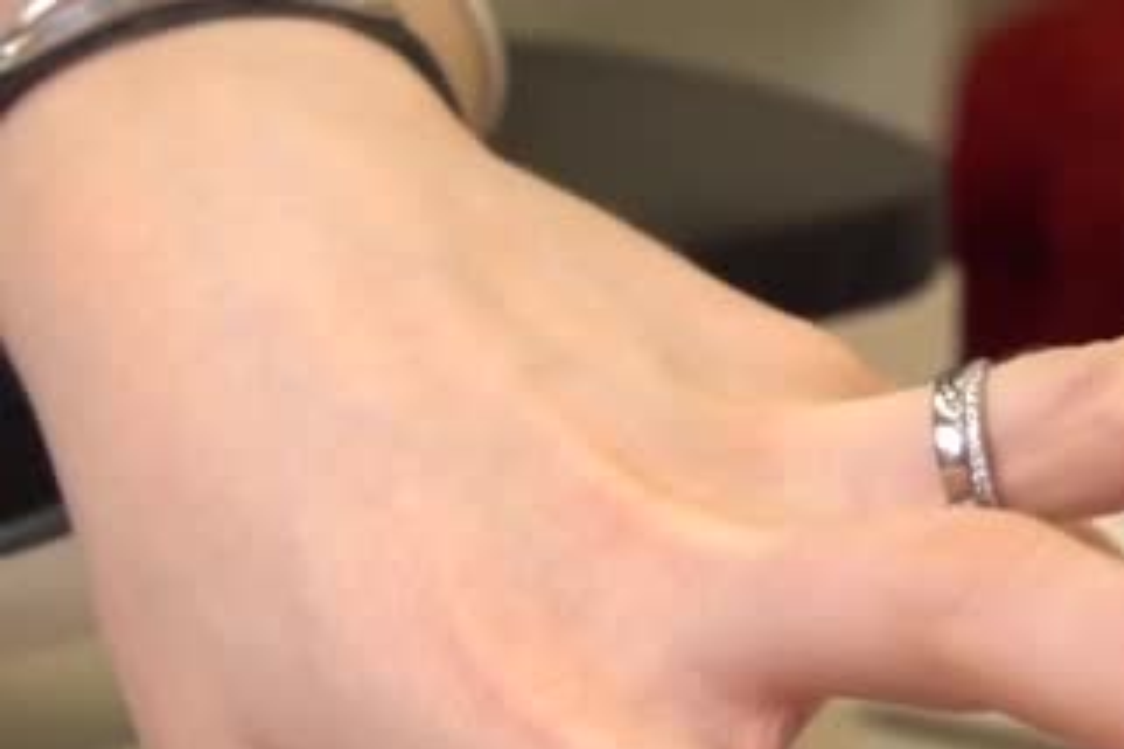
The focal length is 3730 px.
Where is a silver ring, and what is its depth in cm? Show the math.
Pixel: (964, 435)
Opposite edges: (961, 369), (968, 505)
Span in pixels = √((968 - 961)² + (505 - 369)²) = 136 px
Physical span ≈ 1.6 cm
Depth = focal length · physical span / span in pixels = 3730 · 1.6 / 136 = 43.9 cm
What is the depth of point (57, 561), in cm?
47.2
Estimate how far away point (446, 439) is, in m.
0.442
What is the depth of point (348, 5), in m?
0.496
